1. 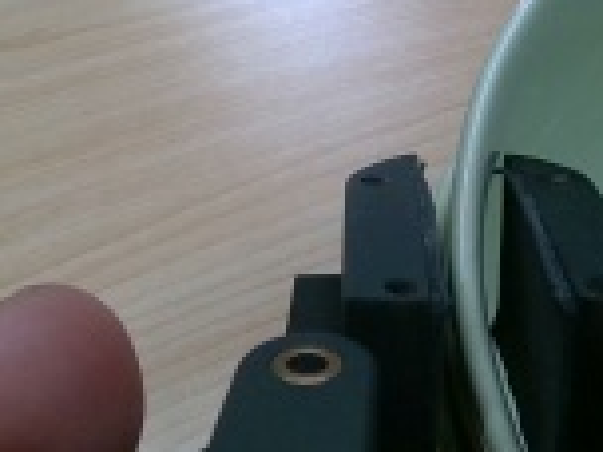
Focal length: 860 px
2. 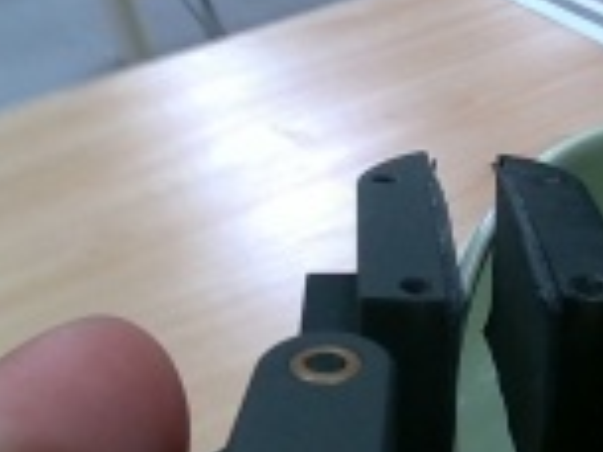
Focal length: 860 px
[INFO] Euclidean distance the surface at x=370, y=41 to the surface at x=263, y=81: 7.4 cm
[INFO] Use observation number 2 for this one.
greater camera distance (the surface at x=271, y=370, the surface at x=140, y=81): the surface at x=140, y=81
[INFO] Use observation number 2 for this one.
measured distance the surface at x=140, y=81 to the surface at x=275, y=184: 17.0 cm
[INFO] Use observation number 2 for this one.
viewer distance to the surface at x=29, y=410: 6.9 cm
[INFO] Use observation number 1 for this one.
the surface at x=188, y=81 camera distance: 28.3 cm
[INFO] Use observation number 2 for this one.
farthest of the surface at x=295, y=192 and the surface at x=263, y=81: the surface at x=263, y=81
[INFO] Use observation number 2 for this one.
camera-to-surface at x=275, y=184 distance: 42.4 cm
